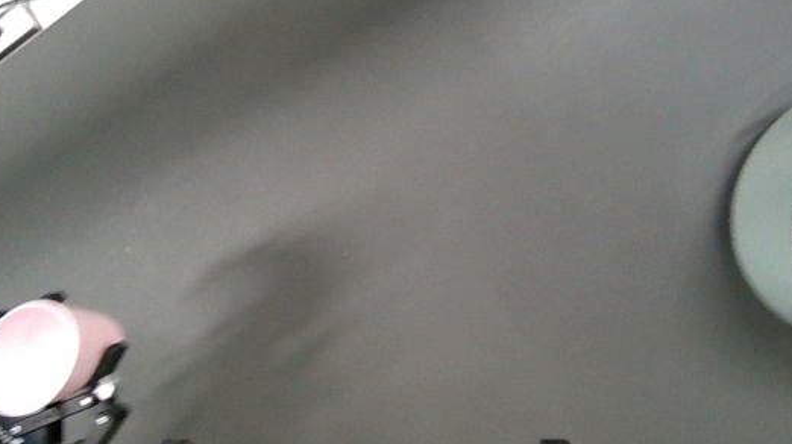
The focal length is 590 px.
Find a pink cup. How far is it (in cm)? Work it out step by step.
Location: (44, 349)
Endpoints: (3, 315), (78, 390)
Size in the image = sqrt((78 - 3)^2 + (390 - 315)^2) = 106 px
Actual size ≈ 7.1 cm
Depth = focal length * actual size / size in the image = 590 * 7.1 / 106 = 39.5 cm
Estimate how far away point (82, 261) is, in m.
0.665
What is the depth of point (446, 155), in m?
0.594
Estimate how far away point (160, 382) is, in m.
0.677
